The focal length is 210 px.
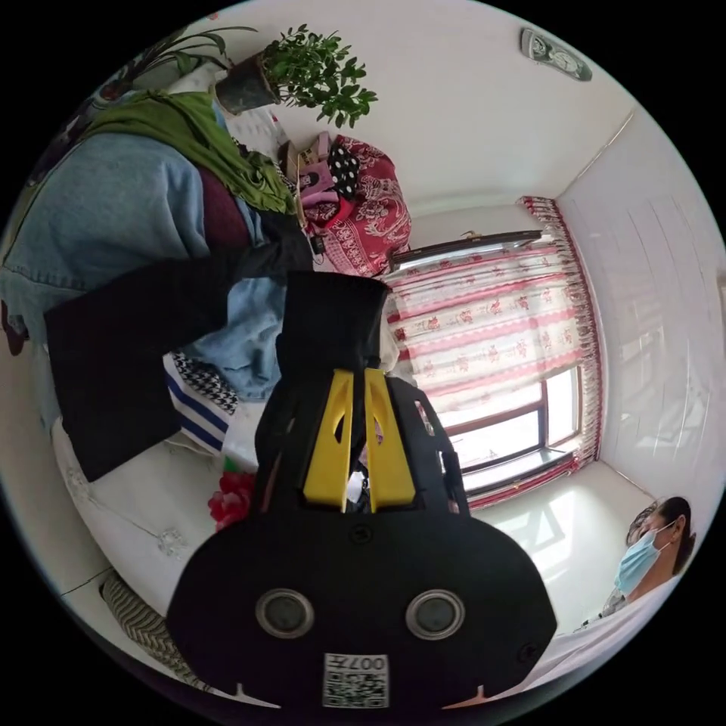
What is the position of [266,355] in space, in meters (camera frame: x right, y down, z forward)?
(-0.173, -0.023, 0.337)

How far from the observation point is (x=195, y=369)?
0.226 m

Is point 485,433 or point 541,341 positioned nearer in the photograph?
point 541,341

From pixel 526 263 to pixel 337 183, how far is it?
1789 millimetres

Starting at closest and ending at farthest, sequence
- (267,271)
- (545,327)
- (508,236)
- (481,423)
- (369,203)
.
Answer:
(267,271), (369,203), (508,236), (545,327), (481,423)

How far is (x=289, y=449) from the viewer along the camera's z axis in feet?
0.233

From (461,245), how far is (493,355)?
1042 millimetres

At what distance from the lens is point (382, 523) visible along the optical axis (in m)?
0.048

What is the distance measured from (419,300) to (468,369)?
0.794m

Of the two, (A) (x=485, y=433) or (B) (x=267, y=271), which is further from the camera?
(A) (x=485, y=433)

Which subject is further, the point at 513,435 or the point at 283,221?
the point at 513,435

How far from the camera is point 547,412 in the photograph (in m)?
2.085

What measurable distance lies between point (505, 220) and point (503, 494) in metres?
2.797

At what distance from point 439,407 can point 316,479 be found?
2.093 metres

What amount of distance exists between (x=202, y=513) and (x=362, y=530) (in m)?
0.378

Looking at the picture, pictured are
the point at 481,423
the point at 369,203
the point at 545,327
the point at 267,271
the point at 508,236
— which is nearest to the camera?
the point at 267,271

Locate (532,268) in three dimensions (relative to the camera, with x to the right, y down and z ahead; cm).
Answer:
(157.0, -96.3, 150.4)

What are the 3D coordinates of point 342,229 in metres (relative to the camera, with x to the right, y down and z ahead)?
(-0.136, -0.761, 1.002)

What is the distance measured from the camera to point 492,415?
6.982ft

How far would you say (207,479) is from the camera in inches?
10.53

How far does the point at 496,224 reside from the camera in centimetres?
146.5

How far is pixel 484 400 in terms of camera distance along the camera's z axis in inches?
76.80

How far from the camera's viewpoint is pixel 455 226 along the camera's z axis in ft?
5.034
